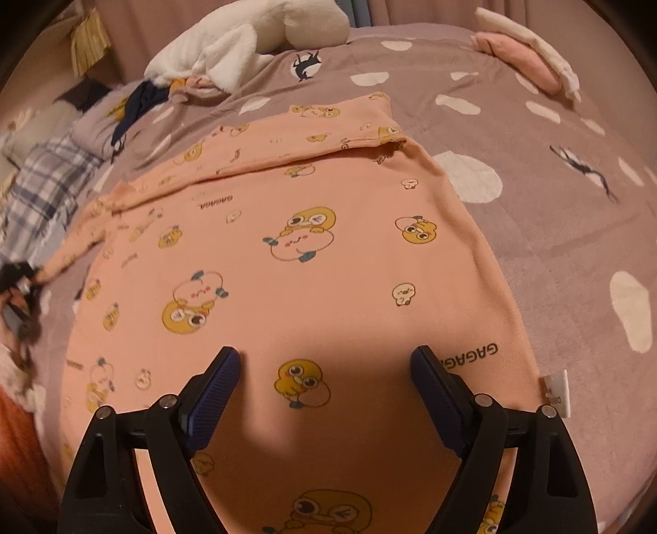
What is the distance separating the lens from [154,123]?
1.195 ft

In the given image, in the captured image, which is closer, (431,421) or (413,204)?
(431,421)

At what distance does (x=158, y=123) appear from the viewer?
0.36m

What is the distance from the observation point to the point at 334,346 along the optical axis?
0.11m

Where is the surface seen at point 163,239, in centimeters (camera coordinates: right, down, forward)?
(-13.2, -3.5, 17.2)

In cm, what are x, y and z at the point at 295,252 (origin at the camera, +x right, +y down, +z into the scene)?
(-1.9, -1.7, 14.5)

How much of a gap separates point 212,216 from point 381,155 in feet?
0.45

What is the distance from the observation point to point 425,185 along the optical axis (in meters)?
0.15

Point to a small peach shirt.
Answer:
(311, 263)

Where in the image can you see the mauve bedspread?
(554, 214)

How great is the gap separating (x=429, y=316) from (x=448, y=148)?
16.3 cm

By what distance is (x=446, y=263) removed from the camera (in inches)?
4.83

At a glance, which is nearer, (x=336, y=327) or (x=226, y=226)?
(x=336, y=327)

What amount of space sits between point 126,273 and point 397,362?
0.21 m

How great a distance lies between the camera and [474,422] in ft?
0.20

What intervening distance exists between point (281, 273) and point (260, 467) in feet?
0.33

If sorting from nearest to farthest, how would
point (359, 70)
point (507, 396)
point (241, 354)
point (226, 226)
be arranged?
point (507, 396) < point (241, 354) < point (226, 226) < point (359, 70)

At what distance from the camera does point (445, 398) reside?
7.2cm

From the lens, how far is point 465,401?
0.07 meters
